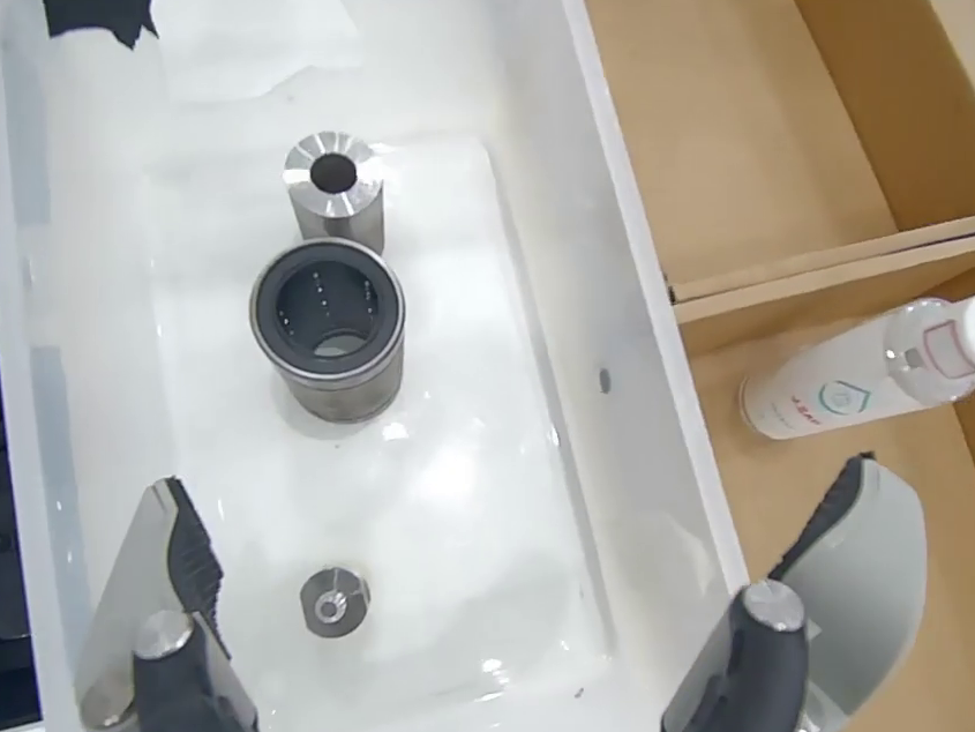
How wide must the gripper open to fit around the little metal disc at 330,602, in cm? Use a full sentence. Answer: The physical width of the little metal disc at 330,602 comes out to 2.3cm.
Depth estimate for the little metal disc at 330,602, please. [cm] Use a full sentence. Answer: Measured from the camera, the little metal disc at 330,602 is 19.3cm away.
